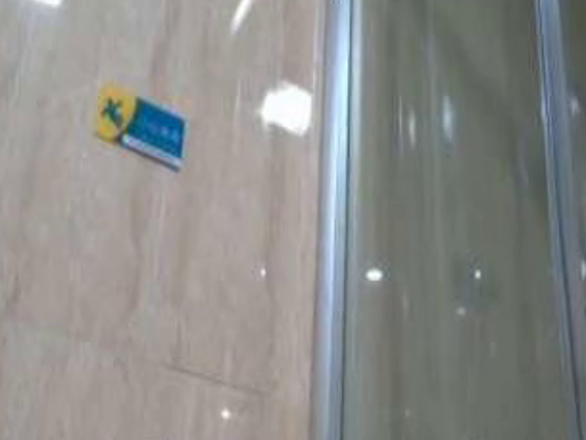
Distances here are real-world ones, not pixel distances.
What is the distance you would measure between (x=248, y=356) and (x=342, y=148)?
12.02 inches

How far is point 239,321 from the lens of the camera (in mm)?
843

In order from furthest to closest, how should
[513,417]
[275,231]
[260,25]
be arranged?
[260,25], [275,231], [513,417]

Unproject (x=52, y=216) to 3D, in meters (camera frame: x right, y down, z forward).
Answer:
(-0.289, -0.003, 0.750)

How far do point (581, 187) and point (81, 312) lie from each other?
55.4 centimetres

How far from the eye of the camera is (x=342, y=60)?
41.48 inches

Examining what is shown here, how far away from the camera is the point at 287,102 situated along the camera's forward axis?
100.2 cm

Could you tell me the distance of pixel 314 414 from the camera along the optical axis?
856mm

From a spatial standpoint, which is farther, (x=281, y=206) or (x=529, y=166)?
(x=281, y=206)

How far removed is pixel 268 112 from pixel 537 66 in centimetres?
41.7

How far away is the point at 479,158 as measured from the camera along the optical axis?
745 mm

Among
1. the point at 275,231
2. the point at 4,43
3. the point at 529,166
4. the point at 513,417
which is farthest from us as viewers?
the point at 275,231

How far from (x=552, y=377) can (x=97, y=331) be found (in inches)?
19.70

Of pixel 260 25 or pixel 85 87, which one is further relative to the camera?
pixel 260 25

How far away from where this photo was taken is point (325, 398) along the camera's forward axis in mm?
856

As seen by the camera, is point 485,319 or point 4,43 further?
point 4,43

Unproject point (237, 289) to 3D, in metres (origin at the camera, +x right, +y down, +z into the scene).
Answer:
(-0.077, 0.071, 0.857)

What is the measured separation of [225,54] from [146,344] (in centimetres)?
36.8

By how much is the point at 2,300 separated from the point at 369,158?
0.532 metres

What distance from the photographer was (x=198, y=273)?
0.831m

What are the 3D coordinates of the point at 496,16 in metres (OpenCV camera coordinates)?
(0.250, -0.187, 0.780)

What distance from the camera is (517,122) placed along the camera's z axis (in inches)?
27.57

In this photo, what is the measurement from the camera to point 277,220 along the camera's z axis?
929 mm
